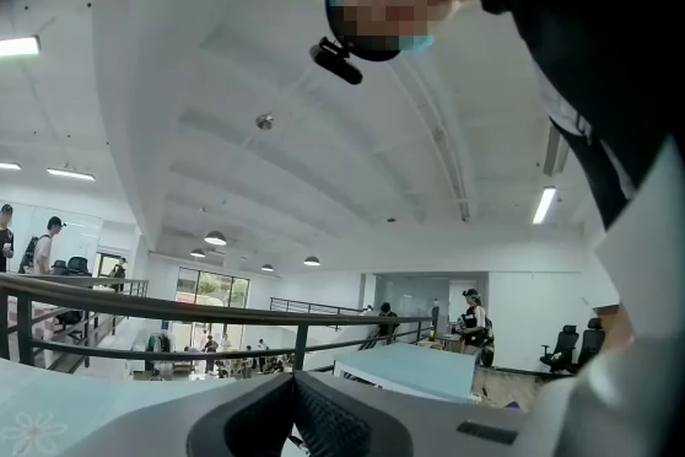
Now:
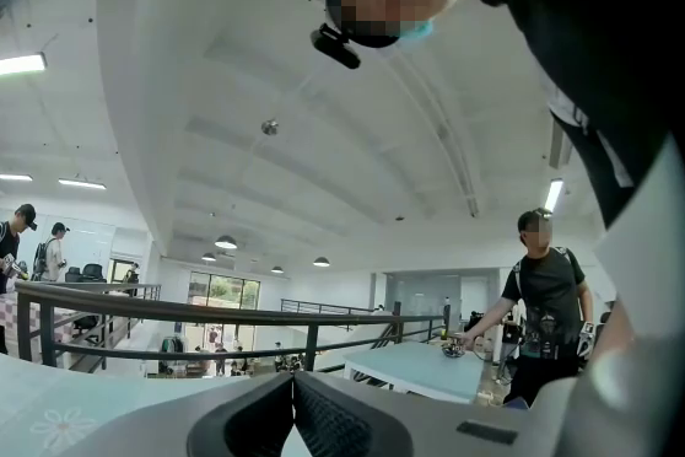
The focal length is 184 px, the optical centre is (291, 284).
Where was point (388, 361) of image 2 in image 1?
[378, 363]
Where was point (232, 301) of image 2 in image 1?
[221, 299]
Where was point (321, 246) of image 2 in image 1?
[312, 245]
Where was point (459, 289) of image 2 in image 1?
[448, 291]
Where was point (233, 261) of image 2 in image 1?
[223, 257]
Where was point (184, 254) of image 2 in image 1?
[173, 250]
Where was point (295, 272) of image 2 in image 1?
[285, 270]
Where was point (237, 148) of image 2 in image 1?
[230, 142]
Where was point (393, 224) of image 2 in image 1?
[384, 225]
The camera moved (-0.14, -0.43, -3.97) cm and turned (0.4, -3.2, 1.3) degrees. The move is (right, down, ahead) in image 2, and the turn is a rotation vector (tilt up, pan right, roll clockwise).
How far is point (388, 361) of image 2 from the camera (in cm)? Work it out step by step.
Same point in image 1: (378, 363)
Lens distortion: too large to triangulate
Estimated depth ~ 109.7 cm
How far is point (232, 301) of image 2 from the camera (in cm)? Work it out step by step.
Same point in image 1: (221, 299)
Lens distortion: small
With the camera's turn undone = (221, 299) rotated by (-0.4, 3.2, -1.3) degrees = (233, 301)
Parallax in x = 233 - 232 = 1 px, too small to triangulate
Estimated depth ~ 613.7 cm
